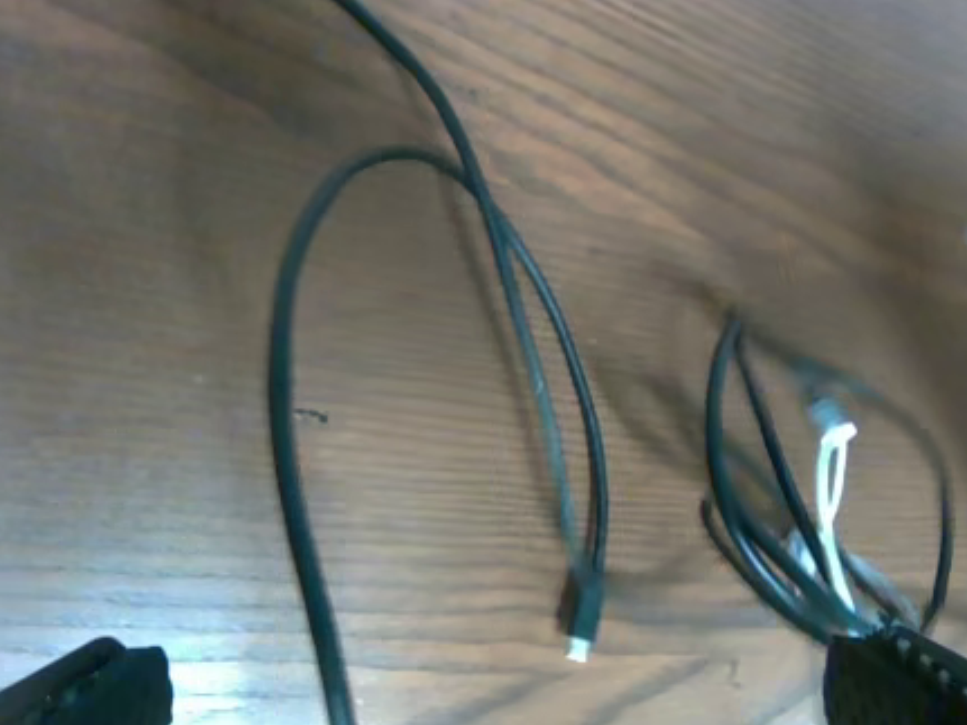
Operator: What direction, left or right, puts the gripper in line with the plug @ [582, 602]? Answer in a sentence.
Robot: With the gripper as reference, the plug @ [582, 602] sits to the right.
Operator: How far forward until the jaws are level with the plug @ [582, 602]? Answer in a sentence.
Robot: The approach depth from the fingertips to the plug @ [582, 602] is about 5.8 inches.
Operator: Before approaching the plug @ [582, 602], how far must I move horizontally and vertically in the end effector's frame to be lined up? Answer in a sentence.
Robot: Aligning the claw with the plug @ [582, 602] in the end effector's frame takes 1.3 inches right and 4.7 inches down.
